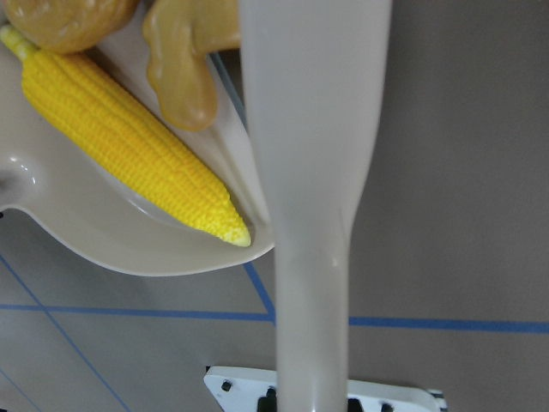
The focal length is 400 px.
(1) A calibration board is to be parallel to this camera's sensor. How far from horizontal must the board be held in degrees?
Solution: 42
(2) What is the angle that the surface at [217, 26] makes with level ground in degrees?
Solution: 3
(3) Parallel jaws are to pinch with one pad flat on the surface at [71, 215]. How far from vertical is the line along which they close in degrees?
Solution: 88
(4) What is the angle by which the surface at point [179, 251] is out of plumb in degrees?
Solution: 18
